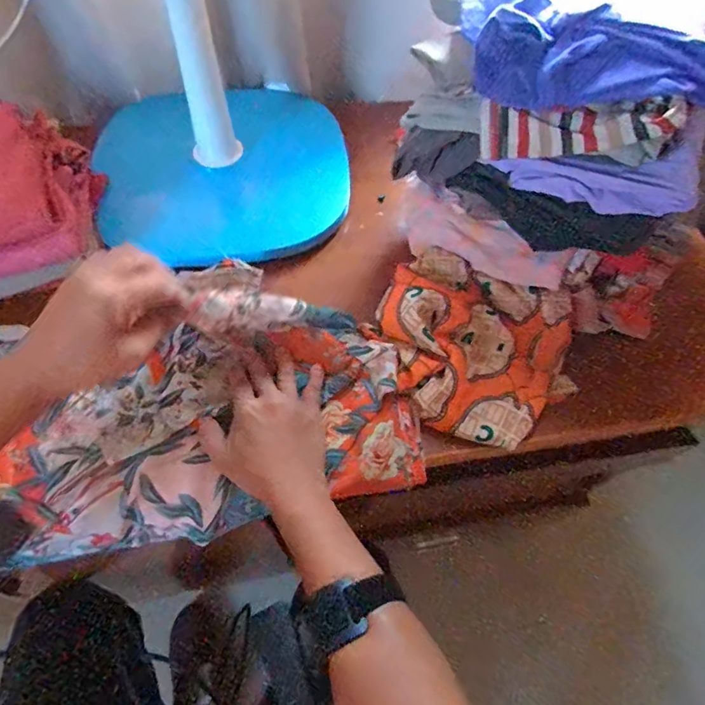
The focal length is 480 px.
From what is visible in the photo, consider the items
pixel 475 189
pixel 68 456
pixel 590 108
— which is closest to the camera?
pixel 590 108

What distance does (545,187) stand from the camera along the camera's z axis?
0.42 m

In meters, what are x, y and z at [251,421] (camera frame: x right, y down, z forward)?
(-0.084, 0.057, 0.398)

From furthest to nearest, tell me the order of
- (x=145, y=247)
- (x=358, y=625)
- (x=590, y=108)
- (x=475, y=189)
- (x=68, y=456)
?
(x=145, y=247) → (x=475, y=189) → (x=68, y=456) → (x=590, y=108) → (x=358, y=625)

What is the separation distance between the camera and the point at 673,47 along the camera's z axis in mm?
314

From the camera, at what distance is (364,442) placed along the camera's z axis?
0.42 metres

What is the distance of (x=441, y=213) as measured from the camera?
497 mm

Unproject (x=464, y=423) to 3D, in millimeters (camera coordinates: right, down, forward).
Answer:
(101, 64, 431)

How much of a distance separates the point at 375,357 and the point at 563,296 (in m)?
0.19

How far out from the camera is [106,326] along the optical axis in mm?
302

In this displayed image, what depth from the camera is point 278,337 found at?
464mm

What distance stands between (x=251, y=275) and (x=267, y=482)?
0.728 feet

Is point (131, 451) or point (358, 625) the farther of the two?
point (131, 451)

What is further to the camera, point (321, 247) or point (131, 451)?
point (321, 247)

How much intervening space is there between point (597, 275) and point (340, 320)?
271mm

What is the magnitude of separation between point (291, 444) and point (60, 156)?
0.38m

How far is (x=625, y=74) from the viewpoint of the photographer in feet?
1.09

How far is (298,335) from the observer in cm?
46.4

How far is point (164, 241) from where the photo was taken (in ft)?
1.80

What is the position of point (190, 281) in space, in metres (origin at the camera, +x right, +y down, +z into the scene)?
(-0.143, -0.063, 0.422)

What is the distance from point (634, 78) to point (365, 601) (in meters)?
0.40

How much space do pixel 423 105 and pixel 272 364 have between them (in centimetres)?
26.8

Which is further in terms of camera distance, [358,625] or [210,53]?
[210,53]
